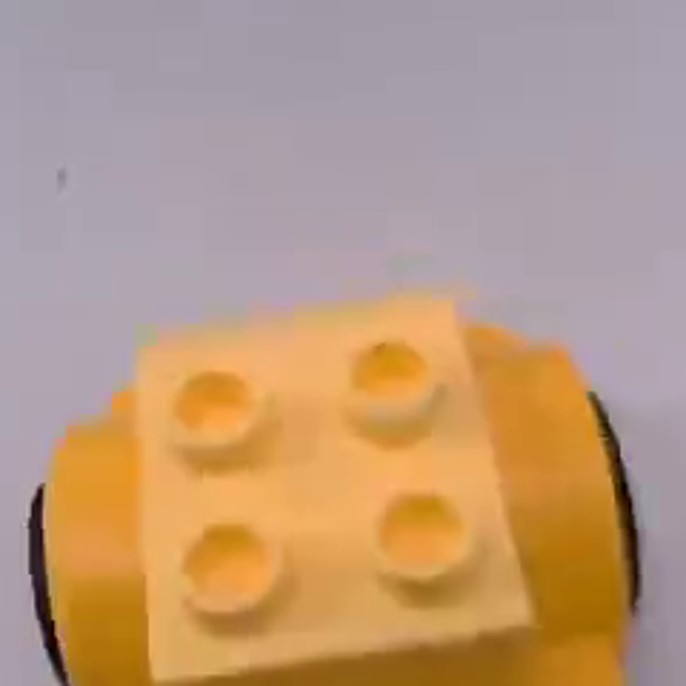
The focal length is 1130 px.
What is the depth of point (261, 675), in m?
0.09
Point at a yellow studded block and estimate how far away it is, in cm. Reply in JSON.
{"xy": [324, 495], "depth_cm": 9.8}
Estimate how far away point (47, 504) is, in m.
0.11
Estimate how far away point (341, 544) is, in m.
0.10
